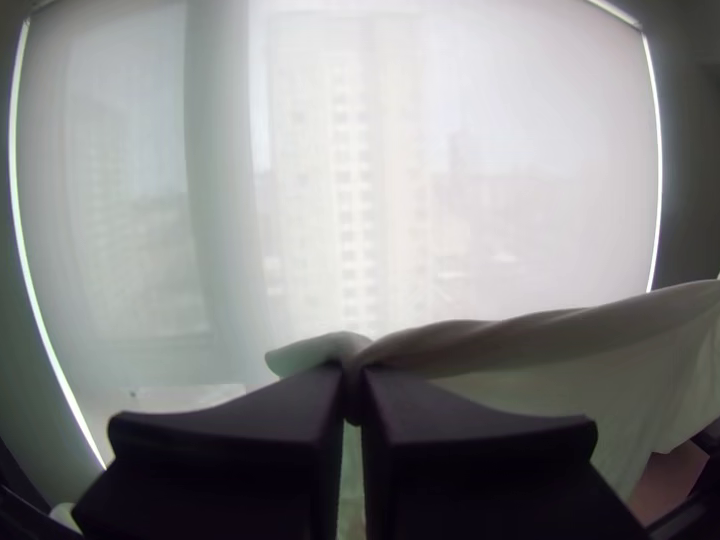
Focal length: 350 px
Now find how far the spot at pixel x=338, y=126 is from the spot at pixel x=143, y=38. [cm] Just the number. 28.3
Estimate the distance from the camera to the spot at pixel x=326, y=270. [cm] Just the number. 41.0
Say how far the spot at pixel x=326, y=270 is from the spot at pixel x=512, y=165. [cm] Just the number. 28.2
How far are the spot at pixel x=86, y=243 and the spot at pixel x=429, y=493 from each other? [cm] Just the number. 47.9
